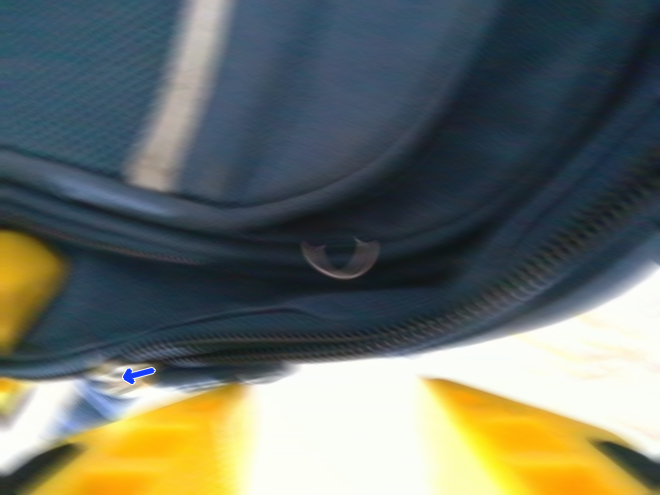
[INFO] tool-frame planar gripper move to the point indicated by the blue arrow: Left by 49 millimeters and up by 5 millimeters.
